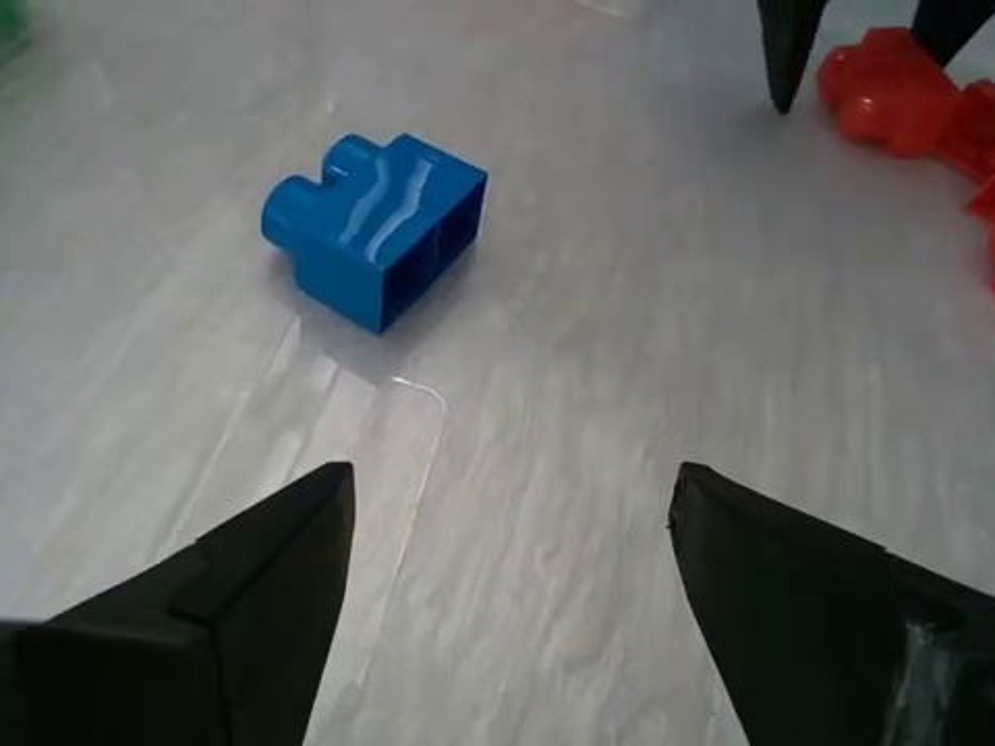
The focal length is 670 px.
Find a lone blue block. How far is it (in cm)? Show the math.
Pixel: (376, 220)
Edges: (300, 289), (439, 150)
Span in the image = sqrt((439 - 300)^2 + (289 - 150)^2) = 197 px
True span: about 6.8 cm
Depth = focal length * true span / span in the image = 670 * 6.8 / 197 = 23.1 cm
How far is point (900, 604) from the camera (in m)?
0.061
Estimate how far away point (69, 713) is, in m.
0.041
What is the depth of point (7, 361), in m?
0.205
